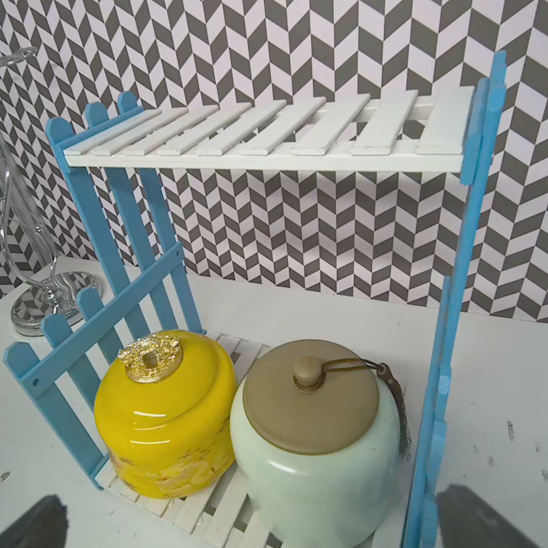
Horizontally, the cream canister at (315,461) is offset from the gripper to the right.
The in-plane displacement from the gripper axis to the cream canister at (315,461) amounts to 52 mm right and 113 mm down.
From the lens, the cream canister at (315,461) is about 241 mm away.
